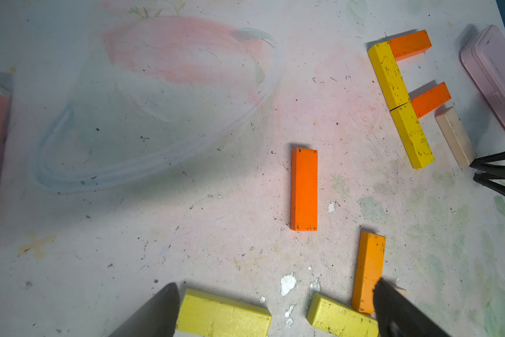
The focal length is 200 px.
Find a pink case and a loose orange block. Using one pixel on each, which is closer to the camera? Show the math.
Pink case: at (501, 82), depth ≈ 33.8 cm
Loose orange block: at (303, 189), depth ≈ 22.5 cm
Comparison: 22.5 < 33.8
Answer: loose orange block
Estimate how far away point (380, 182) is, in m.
0.275
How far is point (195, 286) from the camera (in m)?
0.196
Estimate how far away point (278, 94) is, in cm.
24.3
